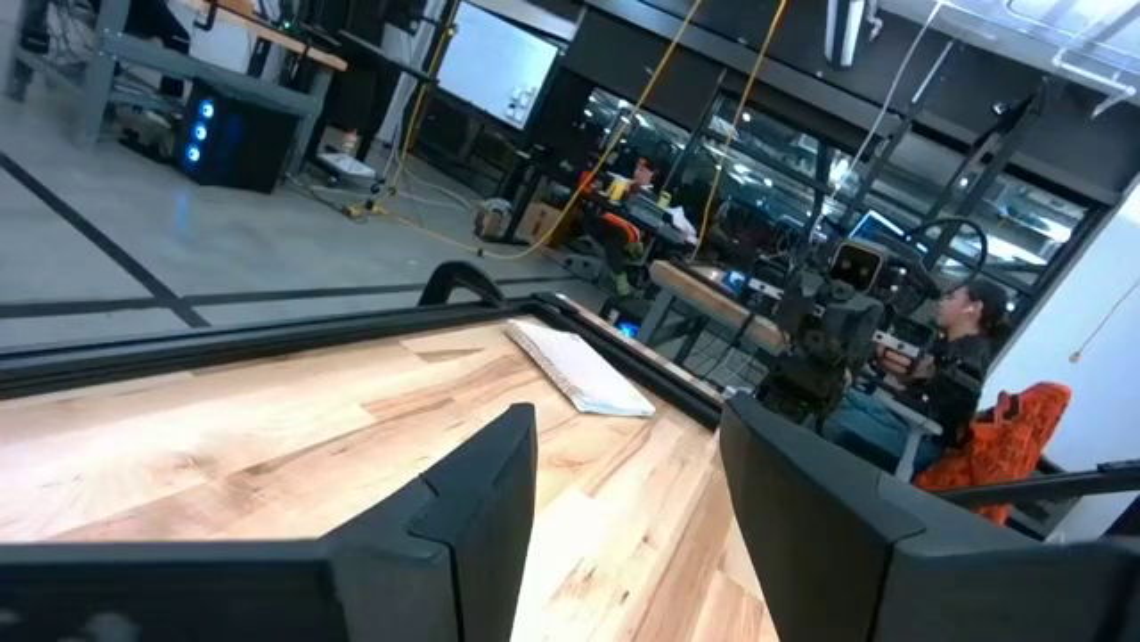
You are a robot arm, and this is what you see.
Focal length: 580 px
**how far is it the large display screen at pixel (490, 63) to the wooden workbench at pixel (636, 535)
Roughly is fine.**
486 centimetres

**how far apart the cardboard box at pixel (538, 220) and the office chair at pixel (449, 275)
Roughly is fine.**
430 centimetres

